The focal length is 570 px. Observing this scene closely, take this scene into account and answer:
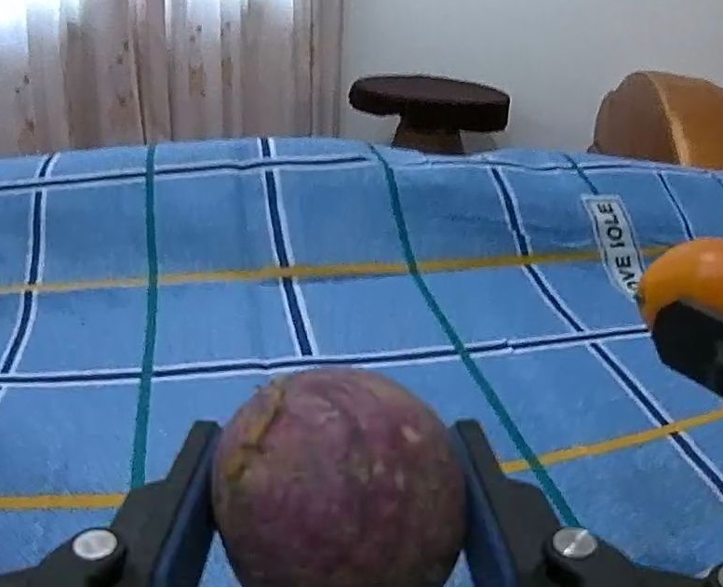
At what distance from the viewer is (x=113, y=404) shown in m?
0.234

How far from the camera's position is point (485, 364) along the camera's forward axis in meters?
0.276

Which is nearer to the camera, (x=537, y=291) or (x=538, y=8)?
(x=537, y=291)

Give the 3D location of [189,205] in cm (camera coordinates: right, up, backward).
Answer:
(-10.7, 5.5, -34.1)

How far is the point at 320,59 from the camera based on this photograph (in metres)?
2.232

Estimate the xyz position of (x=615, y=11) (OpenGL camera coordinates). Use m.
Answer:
(1.079, 1.176, -2.007)

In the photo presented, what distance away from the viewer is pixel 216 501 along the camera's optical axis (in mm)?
89

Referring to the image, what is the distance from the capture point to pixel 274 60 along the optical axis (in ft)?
6.377

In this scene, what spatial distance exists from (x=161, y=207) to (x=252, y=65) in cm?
174.5

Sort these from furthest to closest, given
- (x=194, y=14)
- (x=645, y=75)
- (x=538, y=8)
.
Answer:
(x=538, y=8)
(x=194, y=14)
(x=645, y=75)

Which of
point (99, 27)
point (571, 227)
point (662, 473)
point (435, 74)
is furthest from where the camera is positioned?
point (435, 74)

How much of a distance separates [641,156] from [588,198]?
119.3 cm

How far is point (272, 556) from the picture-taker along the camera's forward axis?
0.261 ft

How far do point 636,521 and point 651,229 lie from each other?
263 millimetres

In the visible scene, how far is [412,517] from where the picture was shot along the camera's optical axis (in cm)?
8.2

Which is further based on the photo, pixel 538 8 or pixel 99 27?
pixel 538 8

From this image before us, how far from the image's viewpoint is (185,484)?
0.090m

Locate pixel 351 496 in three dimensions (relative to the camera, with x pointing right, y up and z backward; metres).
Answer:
(-0.001, -0.030, -0.080)

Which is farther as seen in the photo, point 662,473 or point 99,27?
point 99,27

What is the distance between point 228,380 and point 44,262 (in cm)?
15.8

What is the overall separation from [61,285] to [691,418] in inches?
13.87

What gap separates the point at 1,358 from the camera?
0.832 feet

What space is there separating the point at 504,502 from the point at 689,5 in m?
2.568
